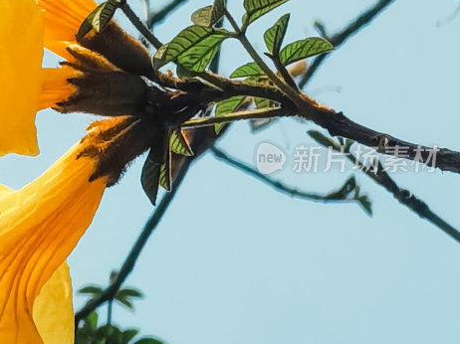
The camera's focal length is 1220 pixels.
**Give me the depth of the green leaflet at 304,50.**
Approx. 0.230 metres

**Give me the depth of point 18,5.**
Approx. 0.202 metres

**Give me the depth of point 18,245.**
Approx. 0.245 metres

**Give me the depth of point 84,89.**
Approx. 0.233 metres

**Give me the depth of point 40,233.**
Approx. 0.246 metres

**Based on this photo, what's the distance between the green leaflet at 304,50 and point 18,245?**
Approx. 0.068 metres

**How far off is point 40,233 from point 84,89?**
Approx. 0.032 metres

